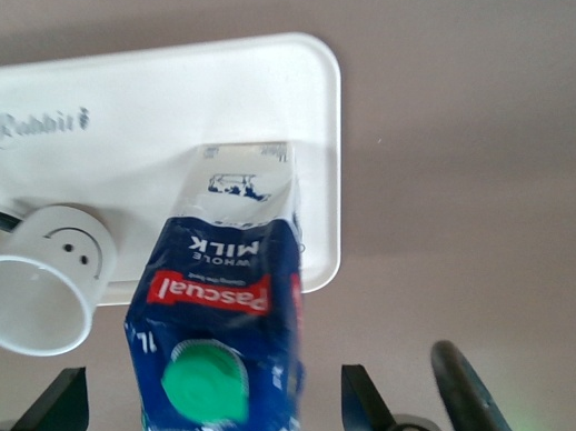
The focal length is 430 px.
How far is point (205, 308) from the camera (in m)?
0.163
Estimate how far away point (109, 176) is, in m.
0.356
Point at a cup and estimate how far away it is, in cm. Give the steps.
Pixel: (31, 294)
Edges: (28, 217), (37, 354)
Apparent size = √((37 - 28)² + (354 - 217)²) = 137 px
Actual size ≈ 10.9 cm
Distance = focal length · actual size / apparent size = 430 · 10.9 / 137 = 34.2 cm
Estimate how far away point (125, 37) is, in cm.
30.7
